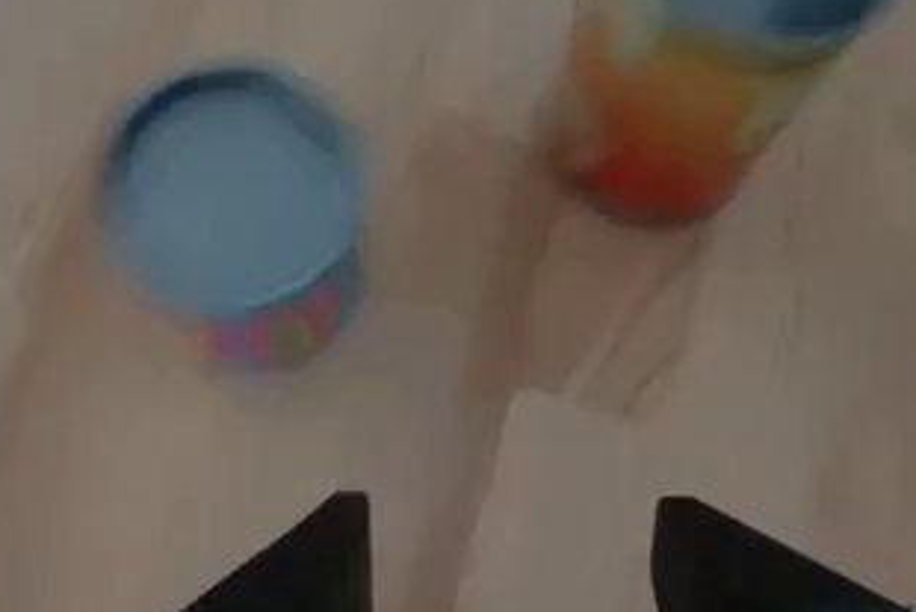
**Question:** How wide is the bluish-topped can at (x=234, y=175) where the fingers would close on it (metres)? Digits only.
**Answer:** 0.061

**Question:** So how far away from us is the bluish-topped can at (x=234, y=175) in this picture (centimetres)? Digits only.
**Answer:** 23.7

